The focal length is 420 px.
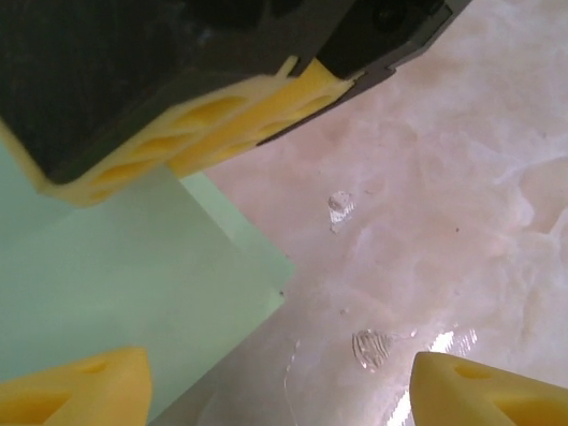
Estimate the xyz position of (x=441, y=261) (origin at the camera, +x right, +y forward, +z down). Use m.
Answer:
(0.064, 0.171, 0.020)

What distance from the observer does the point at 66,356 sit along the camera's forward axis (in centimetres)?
13.3

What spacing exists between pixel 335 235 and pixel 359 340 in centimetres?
4.0

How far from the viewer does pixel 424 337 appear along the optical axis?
0.16 metres

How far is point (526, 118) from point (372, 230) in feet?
0.34

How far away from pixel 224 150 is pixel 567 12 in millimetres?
235

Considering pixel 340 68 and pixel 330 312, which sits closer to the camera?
pixel 340 68

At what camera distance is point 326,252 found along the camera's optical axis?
0.16 meters

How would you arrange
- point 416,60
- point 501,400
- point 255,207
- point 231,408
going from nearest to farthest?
point 501,400
point 231,408
point 255,207
point 416,60

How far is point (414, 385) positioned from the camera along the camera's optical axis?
0.09m

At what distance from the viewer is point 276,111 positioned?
8.9 cm

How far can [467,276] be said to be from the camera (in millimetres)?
170

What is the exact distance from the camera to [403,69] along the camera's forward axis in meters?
0.20

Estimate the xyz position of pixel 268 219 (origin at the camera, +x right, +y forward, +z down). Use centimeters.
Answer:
(-0.6, 16.4, 0.3)

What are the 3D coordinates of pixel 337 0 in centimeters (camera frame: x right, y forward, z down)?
(0.7, 5.7, -2.9)

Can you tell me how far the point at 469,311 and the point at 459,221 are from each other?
0.04 metres

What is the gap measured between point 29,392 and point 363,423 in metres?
0.11

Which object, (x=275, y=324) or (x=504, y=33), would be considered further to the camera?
(x=504, y=33)

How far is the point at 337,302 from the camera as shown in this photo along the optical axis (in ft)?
0.52

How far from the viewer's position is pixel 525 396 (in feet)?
0.23

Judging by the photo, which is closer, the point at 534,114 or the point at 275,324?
the point at 275,324

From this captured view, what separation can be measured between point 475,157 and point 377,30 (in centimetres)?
13.2

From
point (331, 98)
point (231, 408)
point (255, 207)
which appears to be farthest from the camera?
point (255, 207)
